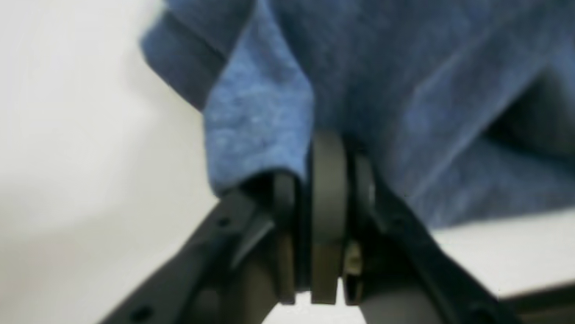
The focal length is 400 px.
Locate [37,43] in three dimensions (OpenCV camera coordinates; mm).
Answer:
(-101, -48, 172)

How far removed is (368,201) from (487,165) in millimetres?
61

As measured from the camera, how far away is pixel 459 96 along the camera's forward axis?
116 mm

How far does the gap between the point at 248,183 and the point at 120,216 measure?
123 millimetres

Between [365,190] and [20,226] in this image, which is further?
[20,226]

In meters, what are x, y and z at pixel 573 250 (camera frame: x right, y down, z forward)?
(0.112, 0.035, 0.146)

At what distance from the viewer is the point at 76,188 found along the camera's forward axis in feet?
0.653

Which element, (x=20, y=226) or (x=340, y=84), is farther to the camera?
(x=20, y=226)

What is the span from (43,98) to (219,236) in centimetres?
14.2

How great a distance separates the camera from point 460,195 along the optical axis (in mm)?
130

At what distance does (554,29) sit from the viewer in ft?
0.351

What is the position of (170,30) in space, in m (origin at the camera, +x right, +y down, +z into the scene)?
(-0.039, -0.044, 0.141)

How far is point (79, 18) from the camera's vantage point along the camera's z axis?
6.34 inches

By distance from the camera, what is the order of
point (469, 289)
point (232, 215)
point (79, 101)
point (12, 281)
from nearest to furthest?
point (469, 289) < point (232, 215) < point (79, 101) < point (12, 281)

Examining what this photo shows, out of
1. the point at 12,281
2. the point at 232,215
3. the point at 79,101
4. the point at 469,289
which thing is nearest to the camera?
the point at 469,289

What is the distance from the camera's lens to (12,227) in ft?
0.745

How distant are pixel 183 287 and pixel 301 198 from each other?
0.038 m

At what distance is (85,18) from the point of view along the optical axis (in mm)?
160

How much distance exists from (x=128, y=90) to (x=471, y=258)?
0.511 feet

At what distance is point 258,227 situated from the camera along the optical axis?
8.6cm

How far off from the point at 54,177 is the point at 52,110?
36 mm

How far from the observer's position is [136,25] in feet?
0.507

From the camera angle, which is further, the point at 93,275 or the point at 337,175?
the point at 93,275
